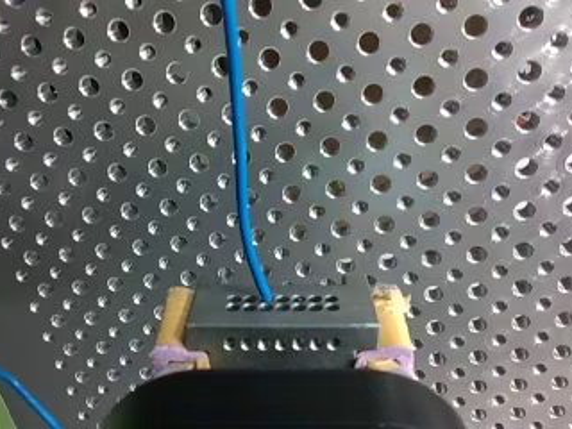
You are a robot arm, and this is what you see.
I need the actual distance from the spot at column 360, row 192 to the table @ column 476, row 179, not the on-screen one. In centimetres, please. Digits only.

5.1

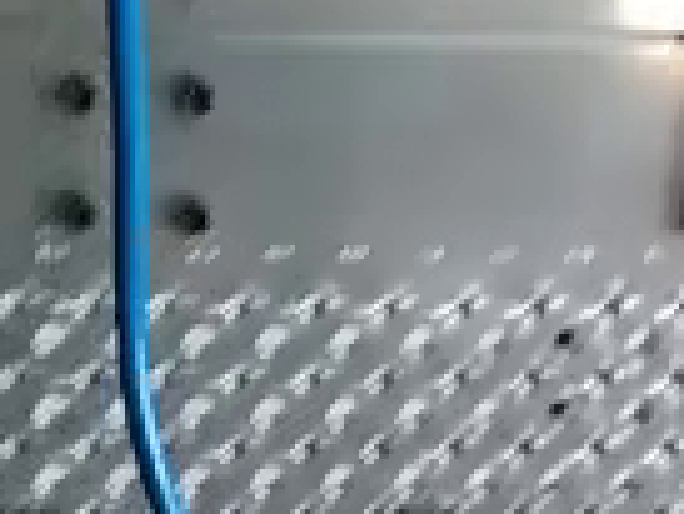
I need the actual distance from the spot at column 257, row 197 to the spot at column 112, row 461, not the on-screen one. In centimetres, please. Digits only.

8.1

